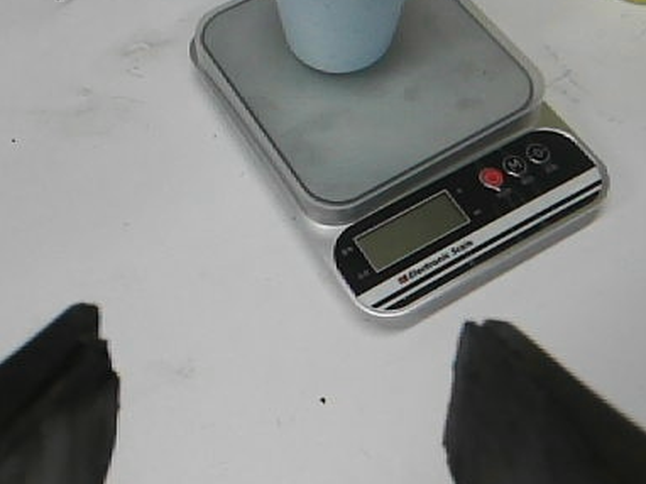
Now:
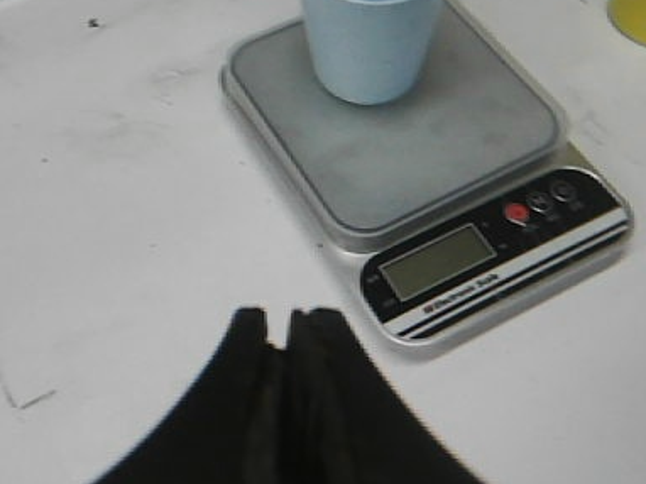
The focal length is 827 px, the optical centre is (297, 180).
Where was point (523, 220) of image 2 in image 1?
[497, 185]
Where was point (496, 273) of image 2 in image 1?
[470, 240]
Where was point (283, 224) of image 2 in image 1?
[258, 196]
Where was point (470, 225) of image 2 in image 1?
[445, 192]
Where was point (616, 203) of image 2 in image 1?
[591, 163]
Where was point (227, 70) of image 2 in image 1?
[197, 41]
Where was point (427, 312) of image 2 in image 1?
[401, 282]
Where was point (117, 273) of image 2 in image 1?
[92, 252]
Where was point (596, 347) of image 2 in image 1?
[572, 311]
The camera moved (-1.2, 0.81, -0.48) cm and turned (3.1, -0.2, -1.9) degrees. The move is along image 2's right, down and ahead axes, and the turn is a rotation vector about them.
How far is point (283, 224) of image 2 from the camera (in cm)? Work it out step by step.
In image 1: (258, 196)
Lens distortion: small
With the camera's turn undone = (258, 196) rotated by (-3.1, 0.2, 1.9) degrees = (260, 240)
Parallax in x = 260 - 283 = -23 px
Pixels from centre = 260 - 297 = -37 px
Depth = (focal length * move right - pixels from centre * move ahead) / parallax = (827 * (-1.2) - (-37) * (-0.48)) / (-23) = (-992.4 - 17.76) / (-23) = -1010.16 / (-23) = 43.9 cm
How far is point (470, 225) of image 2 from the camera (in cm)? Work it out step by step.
In image 1: (445, 192)
Lens distortion: small
With the camera's turn undone = (445, 192) rotated by (-3.1, 0.2, 1.9) degrees = (447, 242)
Parallax in x = 447 - 470 = -23 px
Pixels from centre = 447 - 297 = 150 px
Depth = (focal length * move right - pixels from centre * move ahead) / parallax = (827 * (-1.2) - 150 * (-0.48)) / (-23) = (-992.4 - (-72)) / (-23) = -920.4 / (-23) = 40.0 cm
